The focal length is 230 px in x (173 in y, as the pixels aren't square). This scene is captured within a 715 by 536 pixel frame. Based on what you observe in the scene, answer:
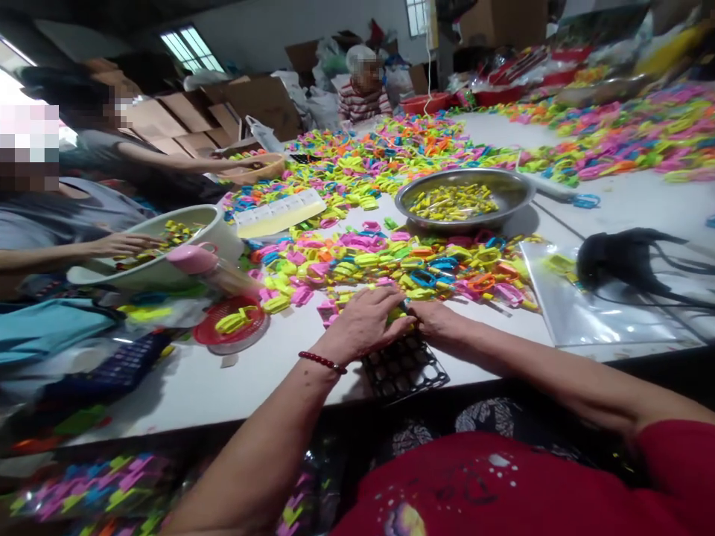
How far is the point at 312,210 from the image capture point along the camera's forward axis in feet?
2.745

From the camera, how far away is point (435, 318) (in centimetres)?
36.1

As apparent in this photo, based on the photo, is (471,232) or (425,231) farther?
(425,231)

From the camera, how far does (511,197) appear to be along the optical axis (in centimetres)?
59.0

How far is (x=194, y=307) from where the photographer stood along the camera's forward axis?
2.021 ft

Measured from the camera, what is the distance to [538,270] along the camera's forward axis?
40.3 centimetres

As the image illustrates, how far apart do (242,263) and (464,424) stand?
0.713 meters

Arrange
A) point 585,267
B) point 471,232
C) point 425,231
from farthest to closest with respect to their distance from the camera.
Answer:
point 425,231 → point 471,232 → point 585,267

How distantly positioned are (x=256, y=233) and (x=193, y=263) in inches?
15.48

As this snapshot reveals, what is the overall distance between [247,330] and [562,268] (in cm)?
68.1

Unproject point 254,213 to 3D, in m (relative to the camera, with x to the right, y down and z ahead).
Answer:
(-0.351, -0.259, 0.921)

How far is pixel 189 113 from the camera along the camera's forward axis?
3.774m

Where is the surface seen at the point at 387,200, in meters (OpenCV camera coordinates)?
(0.119, -0.332, 0.858)

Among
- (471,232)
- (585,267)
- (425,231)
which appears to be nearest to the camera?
(585,267)

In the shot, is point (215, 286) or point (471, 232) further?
point (215, 286)

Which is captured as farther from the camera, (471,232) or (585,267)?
(471,232)

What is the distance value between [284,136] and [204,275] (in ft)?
9.762

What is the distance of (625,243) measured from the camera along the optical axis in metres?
0.319

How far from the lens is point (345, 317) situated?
1.061 ft

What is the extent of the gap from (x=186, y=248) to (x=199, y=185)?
123.5 centimetres

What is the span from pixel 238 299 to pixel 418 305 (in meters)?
0.455

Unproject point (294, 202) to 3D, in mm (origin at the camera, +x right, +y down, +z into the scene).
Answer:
(-213, -311, 899)

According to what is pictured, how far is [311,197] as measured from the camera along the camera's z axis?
88.2 centimetres
